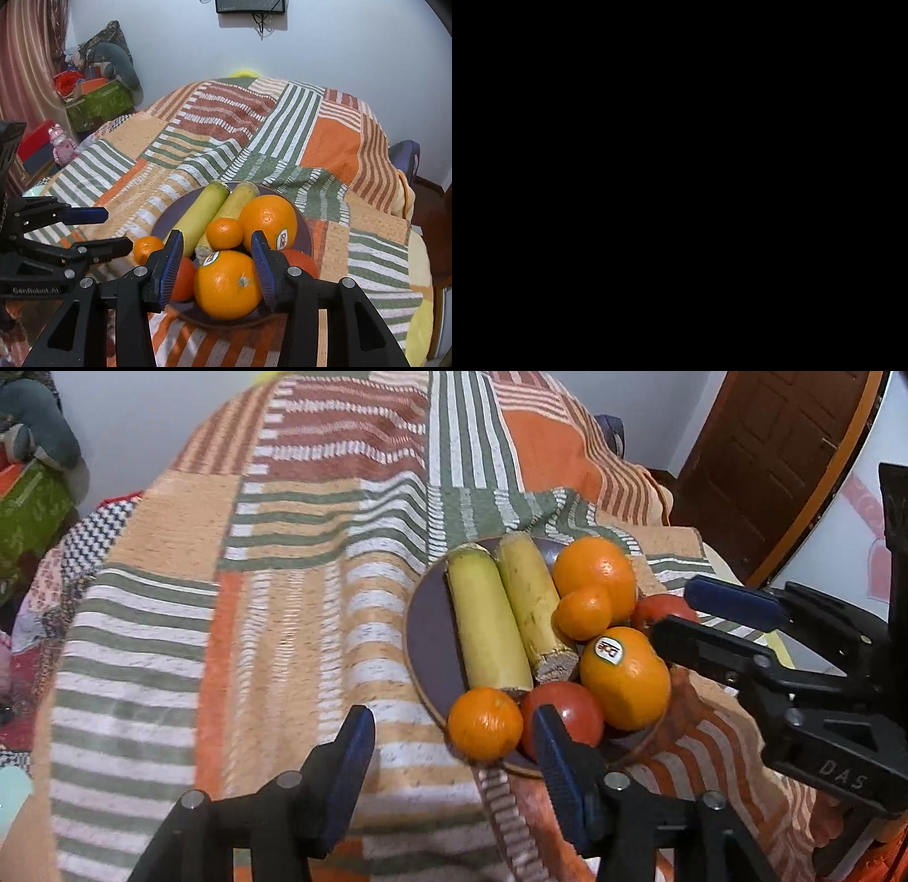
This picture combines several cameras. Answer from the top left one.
Q: For my depth test, please say which of the stickered orange at pixel (227, 285) and point (189, 129) is the farther object.
a. the stickered orange at pixel (227, 285) b. point (189, 129)
A: b
Q: Any idea how far the stickered orange at pixel (227, 285) is from point (189, 129)?
a. 51.2 inches b. 32.4 inches c. 13.0 inches d. 20.5 inches
A: c
Q: How distant is point (370, 205) from point (211, 120)?
a. 14.5 inches b. 8.4 inches
A: a
Q: I want to know how far point (278, 302) is from the camera.
a. 4.5 inches b. 2.4 inches c. 1.3 inches
A: b
Q: Measure point (332, 62) to point (158, 56), straight line.
a. 183.9 inches b. 46.8 inches c. 92.7 inches
A: b
